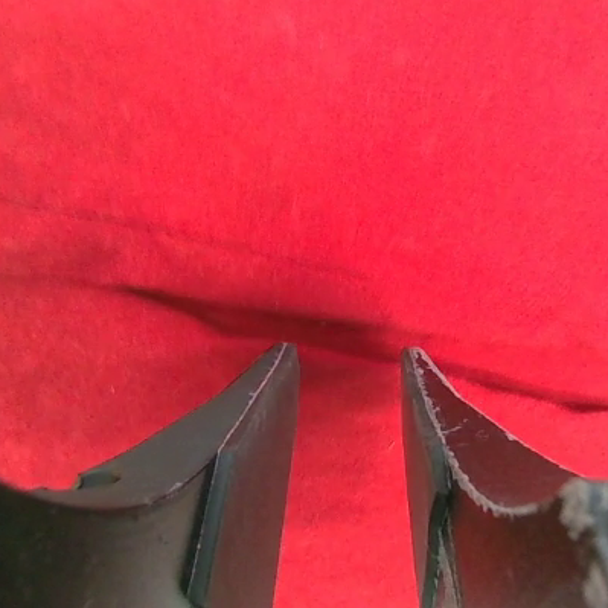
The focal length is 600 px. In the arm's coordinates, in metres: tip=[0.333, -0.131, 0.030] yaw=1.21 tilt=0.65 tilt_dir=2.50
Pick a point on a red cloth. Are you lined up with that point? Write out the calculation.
Red cloth: at (514, 134)
Where the gripper would land, going straight down: (337, 339)
Gap right in the image ~ 0.049 m
Gap up in the image ~ 0.055 m
Image right, in the arm's axes = (cos(yaw), sin(yaw)) = (cos(1.21), sin(1.21)) = (0.353, 0.936)
Image up, in the arm's axes = (-sin(yaw), cos(yaw)) = (-0.936, 0.353)
Move = gap right * image right + gap up * image up = 0.049 * (0.353, 0.936) + 0.055 * (-0.936, 0.353) = (-0.034, 0.065) m
New position = tip + move = (0.333, -0.131) + (-0.034, 0.065) = (0.299, -0.066) m
Distance to move = sqrt((-0.034)**2 + 0.065**2) = 0.073 m
Lined up (within 0.02 m)? 0.073 >= 0.02, so no
